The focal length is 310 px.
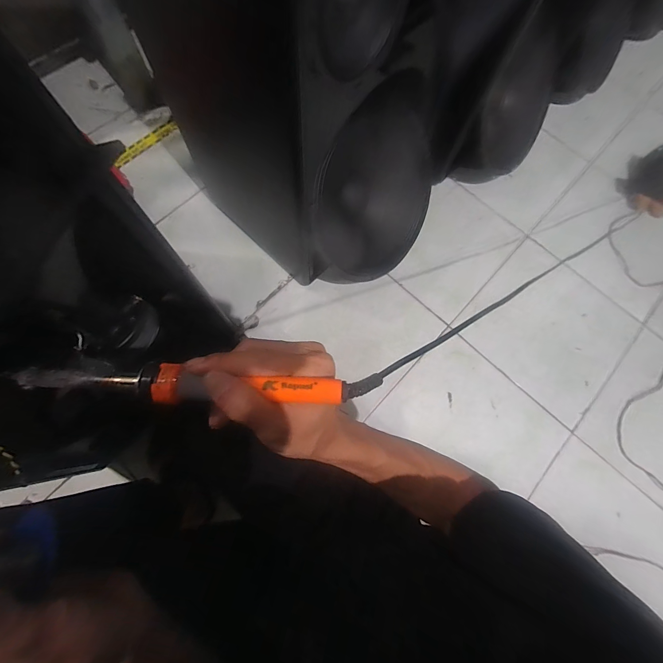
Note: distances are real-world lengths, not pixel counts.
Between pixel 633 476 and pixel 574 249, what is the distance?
602 mm

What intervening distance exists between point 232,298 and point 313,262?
241mm

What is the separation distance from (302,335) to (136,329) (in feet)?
1.686

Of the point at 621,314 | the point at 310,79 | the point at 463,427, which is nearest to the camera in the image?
the point at 310,79

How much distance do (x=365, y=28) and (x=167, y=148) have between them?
31.29 inches

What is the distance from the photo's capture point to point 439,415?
2.538 feet

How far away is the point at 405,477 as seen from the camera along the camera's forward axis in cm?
29.5

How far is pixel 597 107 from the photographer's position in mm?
1081

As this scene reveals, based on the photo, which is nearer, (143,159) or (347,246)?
(347,246)

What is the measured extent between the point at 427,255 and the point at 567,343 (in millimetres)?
443

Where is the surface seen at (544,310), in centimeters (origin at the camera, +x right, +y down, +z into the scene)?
(57.4, -5.6, 85.2)

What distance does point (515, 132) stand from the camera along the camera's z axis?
933 mm

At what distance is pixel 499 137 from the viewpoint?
0.939m

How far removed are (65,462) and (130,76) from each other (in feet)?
3.571

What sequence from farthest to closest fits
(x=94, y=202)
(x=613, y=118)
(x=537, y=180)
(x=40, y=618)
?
(x=613, y=118), (x=537, y=180), (x=94, y=202), (x=40, y=618)

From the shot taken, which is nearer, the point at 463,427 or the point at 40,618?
the point at 40,618

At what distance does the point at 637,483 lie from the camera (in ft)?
2.459

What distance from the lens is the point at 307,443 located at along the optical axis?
8.70 inches

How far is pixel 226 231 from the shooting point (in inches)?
35.14

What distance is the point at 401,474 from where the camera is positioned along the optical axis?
0.952 ft

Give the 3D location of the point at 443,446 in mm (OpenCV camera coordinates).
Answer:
(269, 280, 748)

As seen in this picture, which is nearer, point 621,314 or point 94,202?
point 94,202

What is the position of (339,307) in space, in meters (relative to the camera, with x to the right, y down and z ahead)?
(0.019, -0.063, 0.850)
